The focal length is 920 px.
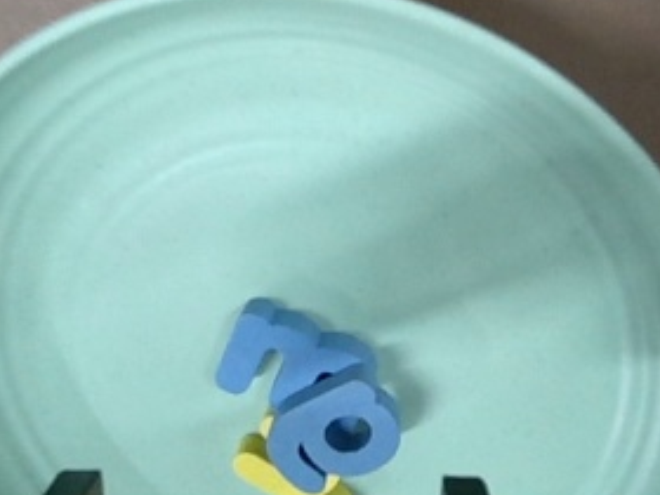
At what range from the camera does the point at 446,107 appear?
0.194m

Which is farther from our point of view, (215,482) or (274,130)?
(215,482)

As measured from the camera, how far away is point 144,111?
207mm

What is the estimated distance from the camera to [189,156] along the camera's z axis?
212 millimetres

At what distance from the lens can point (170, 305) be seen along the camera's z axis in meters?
0.230

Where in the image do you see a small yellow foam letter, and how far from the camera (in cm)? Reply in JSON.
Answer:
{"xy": [284, 491], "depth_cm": 23.7}

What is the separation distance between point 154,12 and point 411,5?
51mm

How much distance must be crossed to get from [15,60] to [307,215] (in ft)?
0.239

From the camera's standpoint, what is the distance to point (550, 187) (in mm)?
198

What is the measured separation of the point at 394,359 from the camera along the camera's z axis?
22.6cm

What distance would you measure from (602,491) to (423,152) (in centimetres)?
9.6

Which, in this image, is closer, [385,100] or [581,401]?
[385,100]

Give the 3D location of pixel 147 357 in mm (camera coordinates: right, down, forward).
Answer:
(-47, 28, 237)

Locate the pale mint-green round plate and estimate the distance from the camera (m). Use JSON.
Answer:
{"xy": [38, 236], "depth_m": 0.226}

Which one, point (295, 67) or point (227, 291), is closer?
point (295, 67)

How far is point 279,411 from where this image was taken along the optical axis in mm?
224

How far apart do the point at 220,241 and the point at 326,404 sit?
0.152 feet

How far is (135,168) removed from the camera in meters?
0.216

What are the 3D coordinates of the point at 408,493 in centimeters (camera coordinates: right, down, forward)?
(2.0, 6.4, 24.1)
